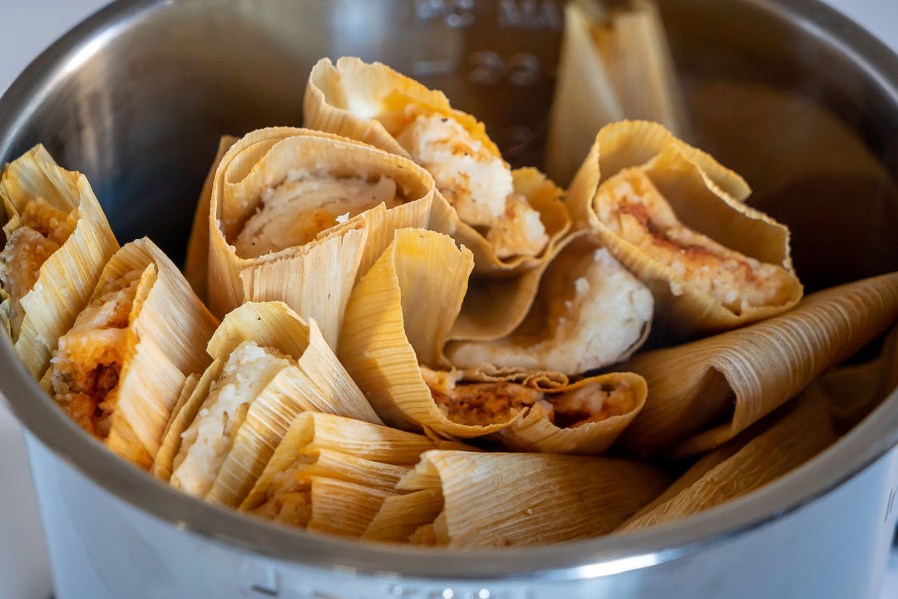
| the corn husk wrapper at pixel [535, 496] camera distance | 0.393 m. |
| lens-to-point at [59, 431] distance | 0.337 m. |
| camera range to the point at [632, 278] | 0.446 m. |
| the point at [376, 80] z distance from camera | 0.463 m. |
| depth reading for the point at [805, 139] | 0.493 m. |
